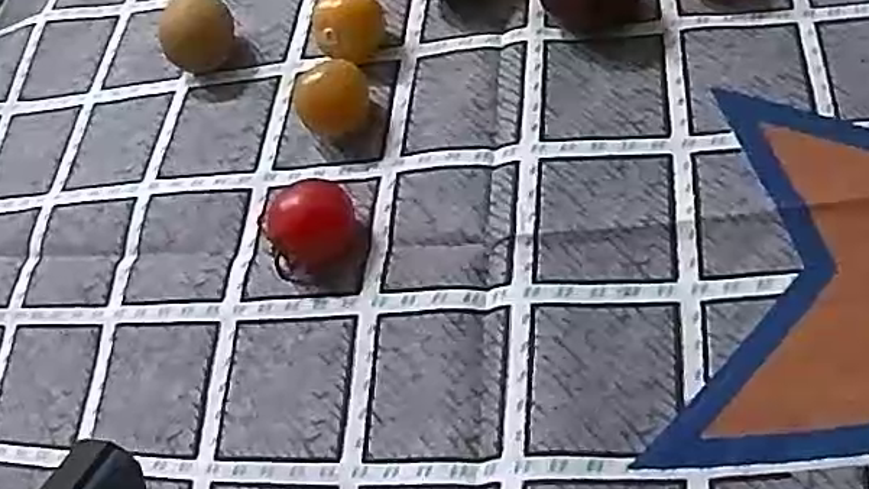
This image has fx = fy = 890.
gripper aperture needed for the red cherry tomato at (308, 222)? 2.3 centimeters
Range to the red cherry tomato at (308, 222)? 21.8 centimeters
